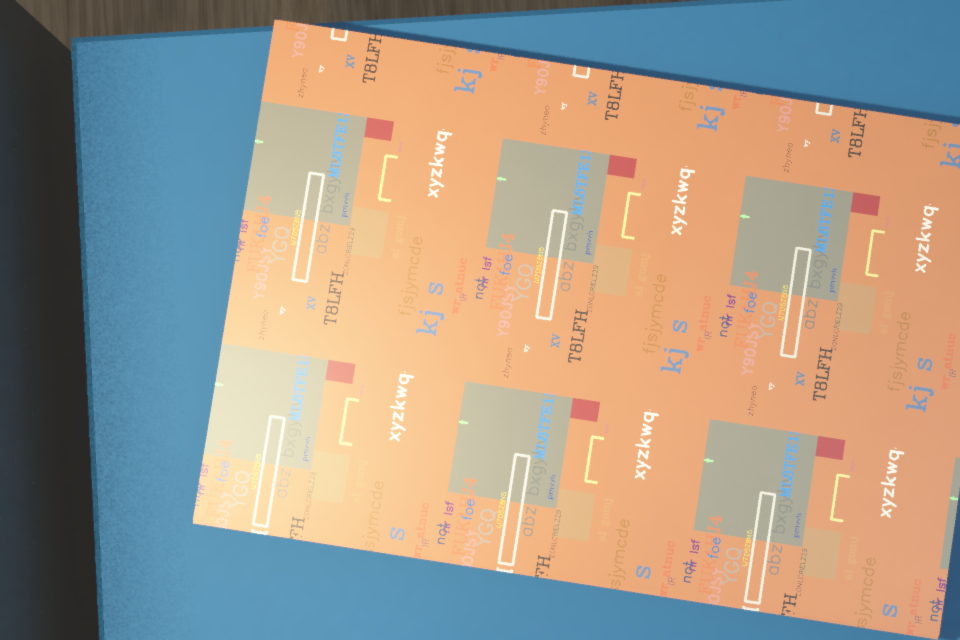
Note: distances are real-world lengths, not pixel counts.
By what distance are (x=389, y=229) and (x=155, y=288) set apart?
0.241ft

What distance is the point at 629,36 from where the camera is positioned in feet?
1.808

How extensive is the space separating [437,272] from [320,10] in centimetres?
79.9

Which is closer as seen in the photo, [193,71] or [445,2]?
[193,71]

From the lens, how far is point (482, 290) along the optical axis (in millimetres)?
534

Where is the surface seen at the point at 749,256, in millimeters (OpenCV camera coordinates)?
(79, -19, 534)

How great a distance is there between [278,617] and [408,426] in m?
0.070

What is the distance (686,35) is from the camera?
0.551 m

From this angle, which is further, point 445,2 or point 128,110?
point 445,2

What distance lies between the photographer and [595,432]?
532 mm

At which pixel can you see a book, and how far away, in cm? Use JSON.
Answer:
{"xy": [595, 331], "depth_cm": 53.3}

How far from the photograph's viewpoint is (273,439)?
1.744 feet

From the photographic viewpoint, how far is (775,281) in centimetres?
53.4

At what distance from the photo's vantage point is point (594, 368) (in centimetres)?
53.3

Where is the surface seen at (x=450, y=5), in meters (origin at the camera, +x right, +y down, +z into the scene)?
(-0.021, -0.223, 1.300)

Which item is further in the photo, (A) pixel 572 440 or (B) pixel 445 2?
(B) pixel 445 2

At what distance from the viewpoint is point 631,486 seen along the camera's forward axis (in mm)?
531

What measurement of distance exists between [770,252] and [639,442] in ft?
0.221
